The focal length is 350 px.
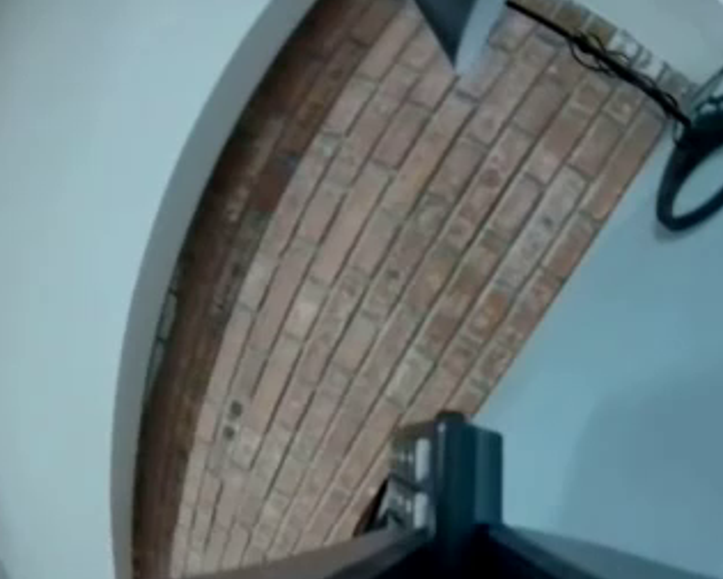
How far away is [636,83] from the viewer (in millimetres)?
298

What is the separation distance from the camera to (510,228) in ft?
1.778

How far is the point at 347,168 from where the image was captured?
0.626 meters

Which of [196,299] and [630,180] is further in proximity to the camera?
[196,299]

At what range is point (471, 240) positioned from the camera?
565mm

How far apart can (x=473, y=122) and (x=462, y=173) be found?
0.091 metres

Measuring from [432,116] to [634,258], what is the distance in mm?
411

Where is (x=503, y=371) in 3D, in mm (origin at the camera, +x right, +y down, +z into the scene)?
(247, 142, 558)

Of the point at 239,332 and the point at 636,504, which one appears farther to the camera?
the point at 239,332

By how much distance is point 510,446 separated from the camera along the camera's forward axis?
0.349 meters

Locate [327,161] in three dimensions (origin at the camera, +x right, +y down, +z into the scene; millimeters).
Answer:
(-67, -227, 637)

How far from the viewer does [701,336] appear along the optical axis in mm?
152

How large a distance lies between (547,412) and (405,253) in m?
0.368

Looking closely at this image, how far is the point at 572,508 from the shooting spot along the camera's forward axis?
0.592 ft

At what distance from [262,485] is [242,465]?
0.067 meters

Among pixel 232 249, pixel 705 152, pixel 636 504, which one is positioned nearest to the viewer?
pixel 636 504

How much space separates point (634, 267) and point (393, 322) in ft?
1.331

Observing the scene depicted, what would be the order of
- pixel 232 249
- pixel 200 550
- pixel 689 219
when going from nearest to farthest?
1. pixel 689 219
2. pixel 232 249
3. pixel 200 550

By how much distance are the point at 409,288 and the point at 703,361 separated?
0.483 m

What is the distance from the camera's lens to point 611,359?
0.248 m

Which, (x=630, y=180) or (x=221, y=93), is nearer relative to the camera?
(x=630, y=180)

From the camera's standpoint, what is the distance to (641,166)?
0.459 meters

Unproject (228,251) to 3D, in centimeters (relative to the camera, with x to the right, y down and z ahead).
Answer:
(-26.3, -7.8, 71.2)
